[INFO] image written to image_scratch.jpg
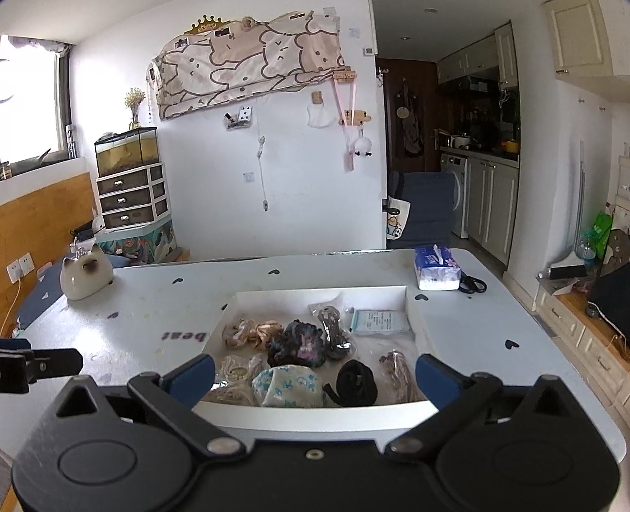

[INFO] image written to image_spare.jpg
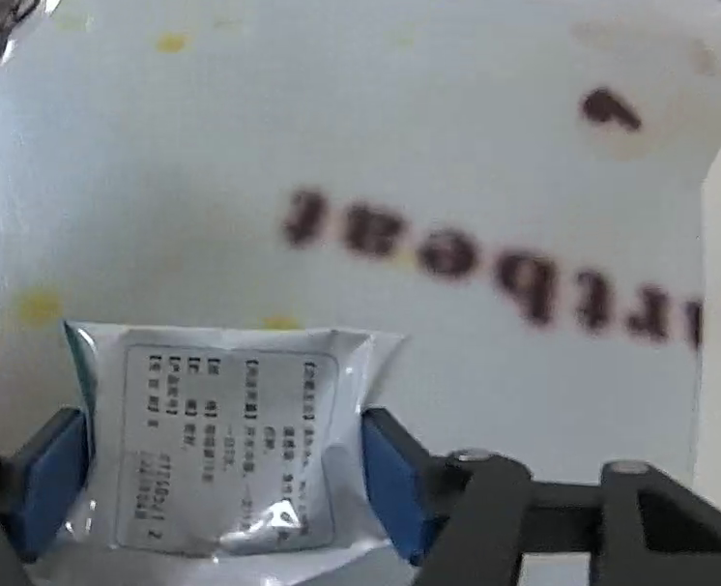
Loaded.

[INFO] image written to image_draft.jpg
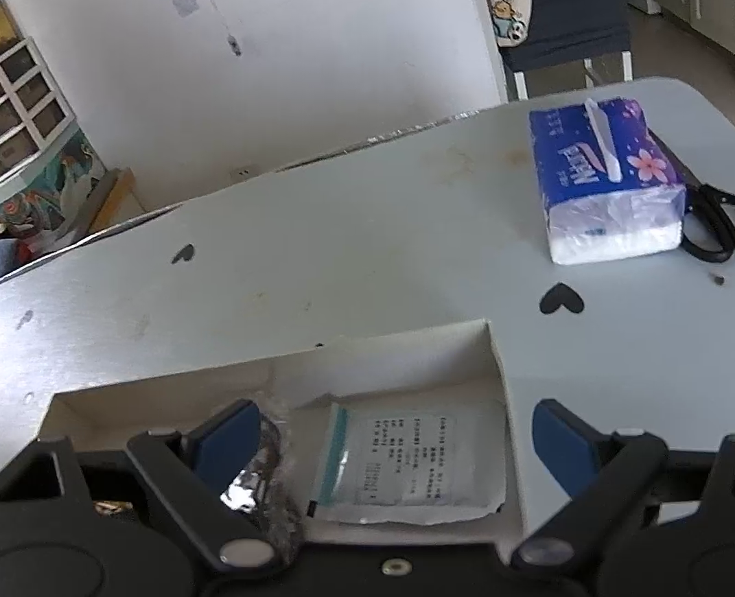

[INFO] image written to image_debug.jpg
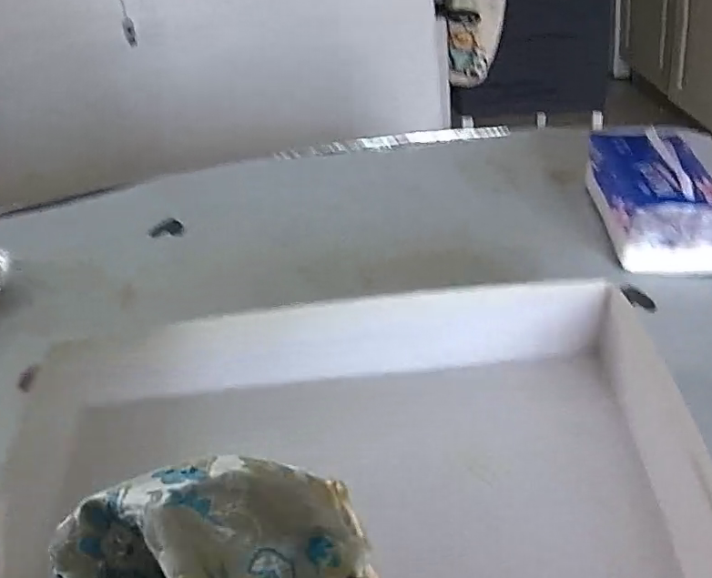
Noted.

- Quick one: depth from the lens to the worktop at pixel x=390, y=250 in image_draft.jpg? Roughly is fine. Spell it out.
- Thirty-eight centimetres.
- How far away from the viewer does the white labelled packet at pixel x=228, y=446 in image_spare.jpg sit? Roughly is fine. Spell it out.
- Thirteen centimetres.
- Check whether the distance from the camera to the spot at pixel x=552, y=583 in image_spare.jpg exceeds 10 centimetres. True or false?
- True.
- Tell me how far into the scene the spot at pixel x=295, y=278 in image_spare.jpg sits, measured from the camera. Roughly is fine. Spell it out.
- Twenty-four centimetres.
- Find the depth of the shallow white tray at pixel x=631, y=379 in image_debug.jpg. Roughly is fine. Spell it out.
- Thirty-four centimetres.
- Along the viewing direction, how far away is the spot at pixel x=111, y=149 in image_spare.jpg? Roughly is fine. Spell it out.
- Twenty-six centimetres.
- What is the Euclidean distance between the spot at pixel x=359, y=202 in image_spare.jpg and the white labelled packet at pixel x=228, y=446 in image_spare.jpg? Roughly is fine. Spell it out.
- Fifteen centimetres.
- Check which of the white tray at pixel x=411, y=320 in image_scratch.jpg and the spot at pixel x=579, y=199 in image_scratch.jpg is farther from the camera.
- The spot at pixel x=579, y=199 in image_scratch.jpg.
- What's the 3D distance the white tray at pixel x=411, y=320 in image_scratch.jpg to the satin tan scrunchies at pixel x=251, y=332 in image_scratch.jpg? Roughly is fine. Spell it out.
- Twenty-seven centimetres.
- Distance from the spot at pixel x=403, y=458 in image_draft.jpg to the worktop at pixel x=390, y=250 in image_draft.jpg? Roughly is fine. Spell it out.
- Seventeen centimetres.
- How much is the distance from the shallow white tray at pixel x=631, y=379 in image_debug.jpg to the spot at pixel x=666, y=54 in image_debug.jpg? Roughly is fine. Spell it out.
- Two hundred forty centimetres.
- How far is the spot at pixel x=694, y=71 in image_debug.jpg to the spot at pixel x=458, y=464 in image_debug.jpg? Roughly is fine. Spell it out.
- Two hundred thirty-one centimetres.
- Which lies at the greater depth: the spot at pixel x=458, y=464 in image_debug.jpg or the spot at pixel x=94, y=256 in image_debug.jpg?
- The spot at pixel x=94, y=256 in image_debug.jpg.
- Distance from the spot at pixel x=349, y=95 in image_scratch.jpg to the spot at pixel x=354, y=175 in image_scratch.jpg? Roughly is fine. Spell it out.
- Forty-one centimetres.
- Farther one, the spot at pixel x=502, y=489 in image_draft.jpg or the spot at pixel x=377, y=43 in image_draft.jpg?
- The spot at pixel x=377, y=43 in image_draft.jpg.
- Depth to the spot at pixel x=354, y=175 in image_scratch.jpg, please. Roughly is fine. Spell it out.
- One hundred fifty-three centimetres.
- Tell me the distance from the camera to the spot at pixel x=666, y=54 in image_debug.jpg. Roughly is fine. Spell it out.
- Two hundred twenty-eight centimetres.
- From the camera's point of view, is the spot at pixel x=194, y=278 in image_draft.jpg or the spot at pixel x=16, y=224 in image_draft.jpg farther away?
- The spot at pixel x=16, y=224 in image_draft.jpg.
